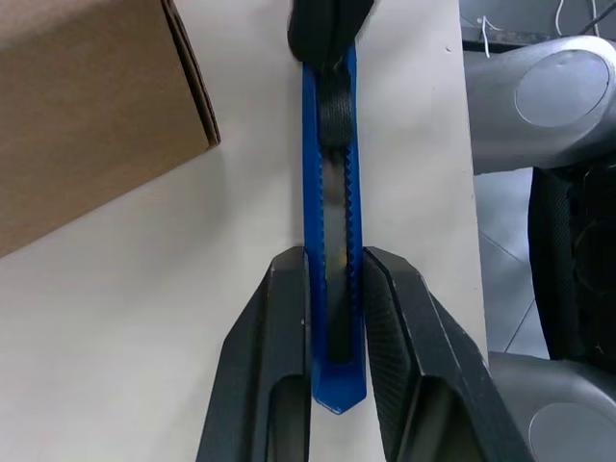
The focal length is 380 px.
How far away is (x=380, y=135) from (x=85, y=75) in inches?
3.45

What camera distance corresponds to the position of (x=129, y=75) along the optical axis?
6.9cm

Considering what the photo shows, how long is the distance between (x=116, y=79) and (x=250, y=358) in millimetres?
55

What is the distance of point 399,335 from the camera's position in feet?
0.214

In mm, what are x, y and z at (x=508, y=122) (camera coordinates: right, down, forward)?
(152, -83, 285)

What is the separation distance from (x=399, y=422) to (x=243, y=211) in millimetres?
75

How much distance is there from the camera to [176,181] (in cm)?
12.0

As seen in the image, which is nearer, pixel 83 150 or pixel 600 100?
pixel 83 150

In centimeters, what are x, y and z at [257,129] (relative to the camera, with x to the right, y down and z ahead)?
(-1.6, -3.3, 12.2)

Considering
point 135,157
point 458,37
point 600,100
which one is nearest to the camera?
point 135,157

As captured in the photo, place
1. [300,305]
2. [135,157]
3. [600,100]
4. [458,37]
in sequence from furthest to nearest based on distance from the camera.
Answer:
[600,100] → [458,37] → [135,157] → [300,305]

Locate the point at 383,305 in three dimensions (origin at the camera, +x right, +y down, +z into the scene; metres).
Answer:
(0.015, 0.014, 0.074)

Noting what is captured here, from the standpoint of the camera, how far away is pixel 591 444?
24.3 centimetres

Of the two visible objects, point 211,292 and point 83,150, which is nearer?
point 83,150

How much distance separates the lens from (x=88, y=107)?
71 mm

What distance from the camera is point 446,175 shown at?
4.98 inches

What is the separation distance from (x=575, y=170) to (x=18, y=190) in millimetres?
334

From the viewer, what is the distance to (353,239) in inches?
3.91

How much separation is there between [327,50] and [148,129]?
0.050 m

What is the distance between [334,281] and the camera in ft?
0.314

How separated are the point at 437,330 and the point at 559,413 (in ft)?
0.894

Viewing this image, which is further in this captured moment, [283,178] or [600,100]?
[600,100]

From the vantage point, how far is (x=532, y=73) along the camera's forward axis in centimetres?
27.0
